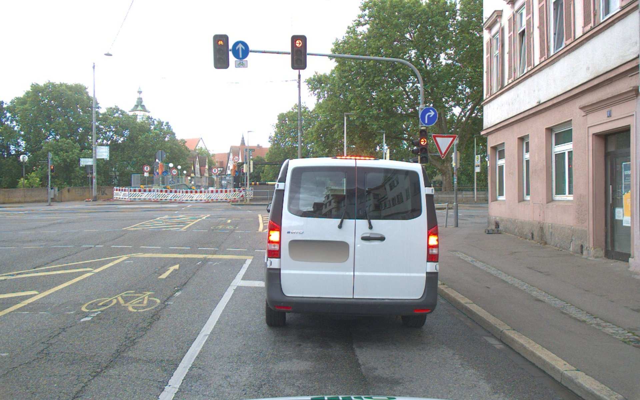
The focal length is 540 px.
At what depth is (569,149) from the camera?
519 inches

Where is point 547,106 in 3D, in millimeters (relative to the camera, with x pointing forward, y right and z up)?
(13724, 5669, 2185)

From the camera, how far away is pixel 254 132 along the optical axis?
132 ft

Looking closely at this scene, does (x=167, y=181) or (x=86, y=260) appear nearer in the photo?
(x=86, y=260)

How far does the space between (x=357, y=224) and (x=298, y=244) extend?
627mm

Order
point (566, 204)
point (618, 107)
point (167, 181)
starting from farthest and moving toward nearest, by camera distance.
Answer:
1. point (167, 181)
2. point (566, 204)
3. point (618, 107)

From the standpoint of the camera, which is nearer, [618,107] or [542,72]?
[618,107]

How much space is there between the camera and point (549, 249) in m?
13.0

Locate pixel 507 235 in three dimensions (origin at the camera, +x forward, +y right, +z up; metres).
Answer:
(16.67, 5.64, -1.13)

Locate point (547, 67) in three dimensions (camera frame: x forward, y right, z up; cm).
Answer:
(1395, 575, 318)

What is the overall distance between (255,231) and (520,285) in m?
11.0

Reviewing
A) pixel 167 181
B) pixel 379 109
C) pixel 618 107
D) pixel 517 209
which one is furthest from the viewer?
pixel 167 181

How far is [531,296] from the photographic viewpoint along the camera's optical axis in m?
7.80

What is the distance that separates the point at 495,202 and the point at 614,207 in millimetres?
7569

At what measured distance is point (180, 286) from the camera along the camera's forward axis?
8.49 meters

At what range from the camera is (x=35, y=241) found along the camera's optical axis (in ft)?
49.2

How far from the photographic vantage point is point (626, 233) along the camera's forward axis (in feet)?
37.7

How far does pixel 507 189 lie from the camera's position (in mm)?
17402

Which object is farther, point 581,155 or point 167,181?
point 167,181

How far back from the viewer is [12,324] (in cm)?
606

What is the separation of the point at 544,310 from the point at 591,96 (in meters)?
6.50

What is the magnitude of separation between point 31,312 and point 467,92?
47129 mm

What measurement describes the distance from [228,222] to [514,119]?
1138 cm
